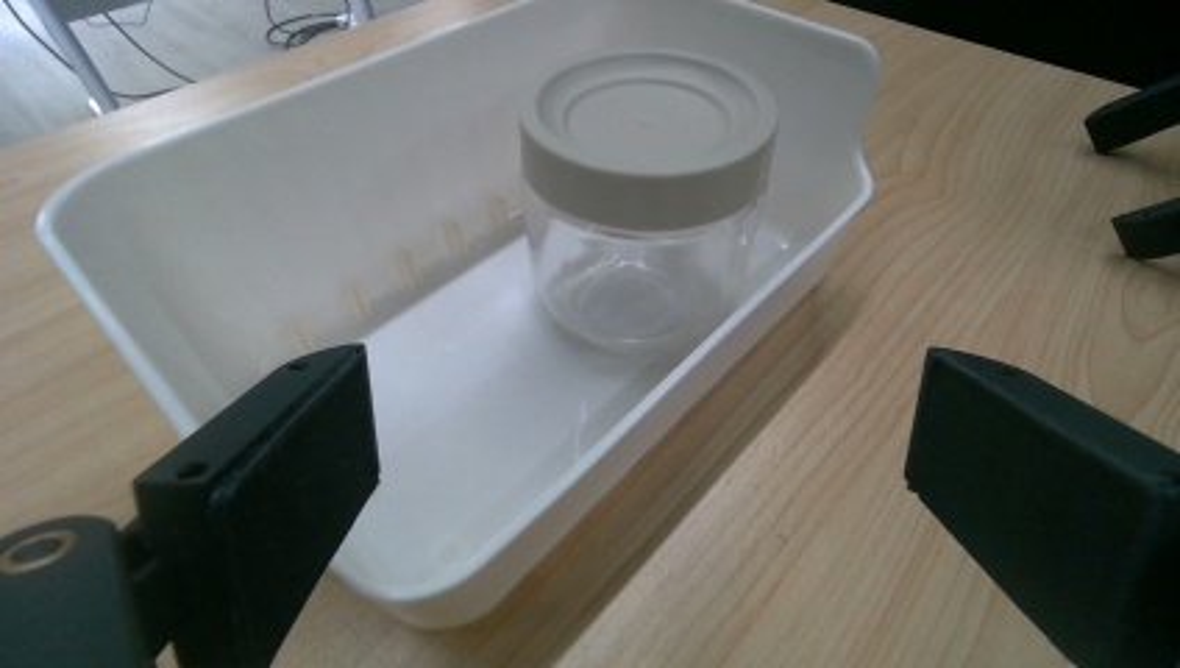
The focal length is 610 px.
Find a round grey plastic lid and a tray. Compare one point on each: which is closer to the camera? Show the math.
Round grey plastic lid: at (649, 123), depth ≈ 18.8 cm
Tray: at (304, 229), depth ≈ 21.2 cm
Depths: 18.8 < 21.2
Answer: round grey plastic lid
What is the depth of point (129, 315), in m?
0.158
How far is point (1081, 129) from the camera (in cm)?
34.7
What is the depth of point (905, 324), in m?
0.247
